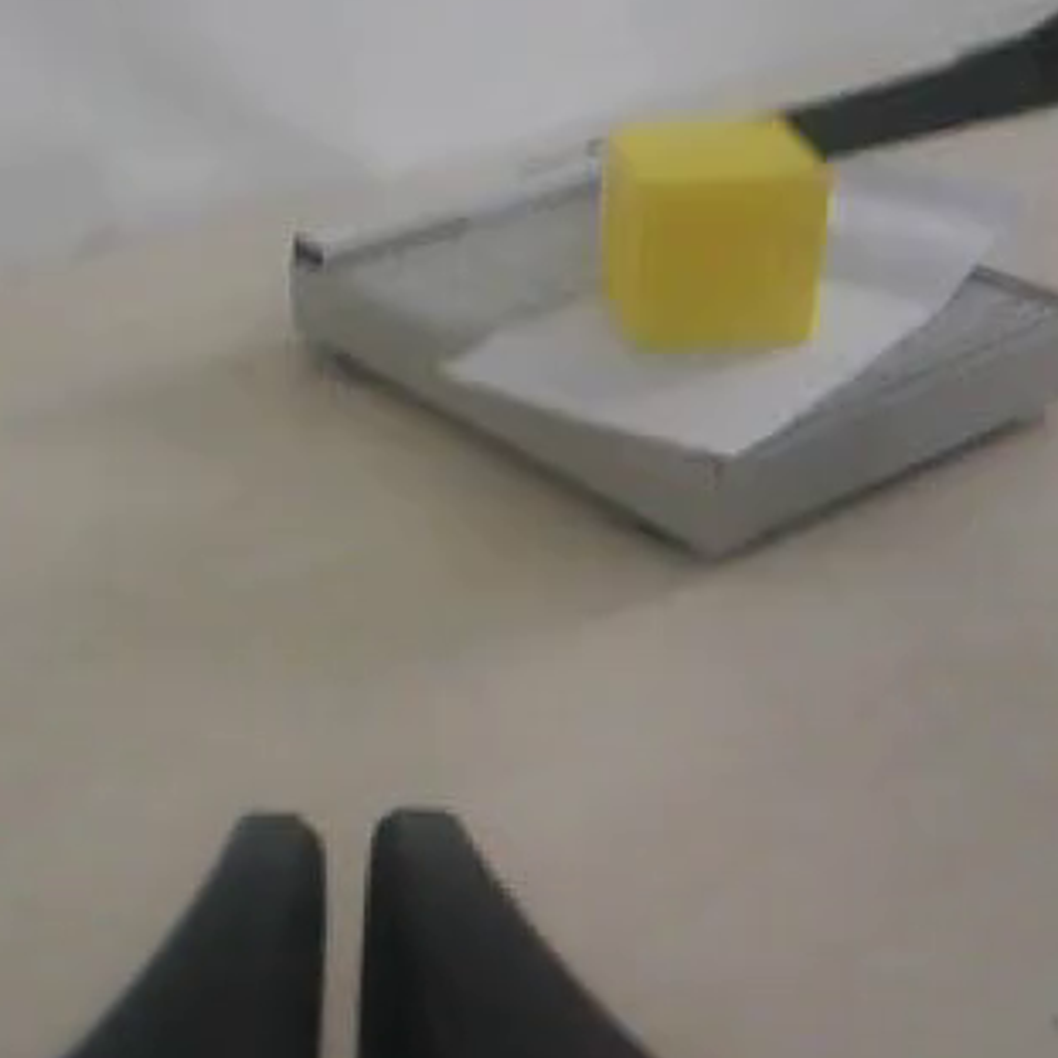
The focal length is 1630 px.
Which side edge of the image, left or right, would the cube @ (716, 209) reach first if pushed sideways along the shortest route out?
Answer:
right
Which side edge of the image, right or left, would the paper @ (913, 233) reach if pushed sideways along the longest route out?
Answer:
left
